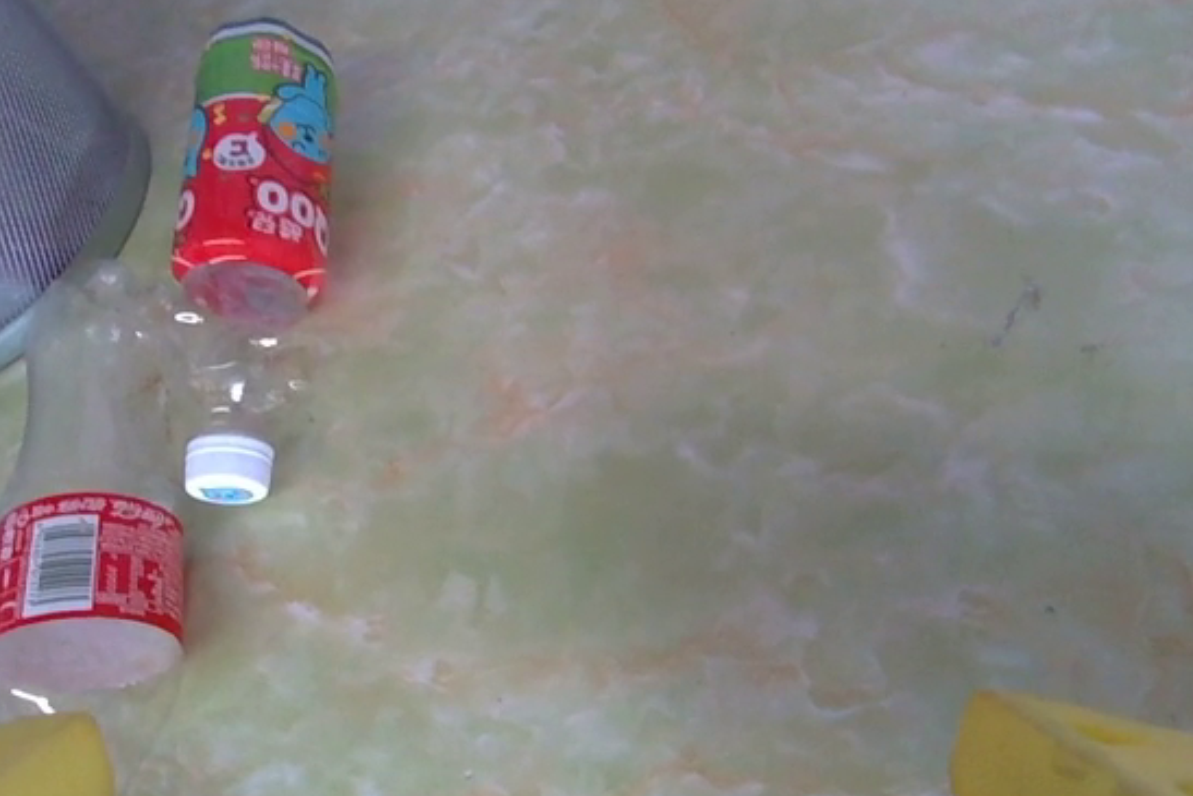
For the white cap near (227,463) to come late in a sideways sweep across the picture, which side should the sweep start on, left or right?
Right
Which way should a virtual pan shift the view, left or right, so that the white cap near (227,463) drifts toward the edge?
Right
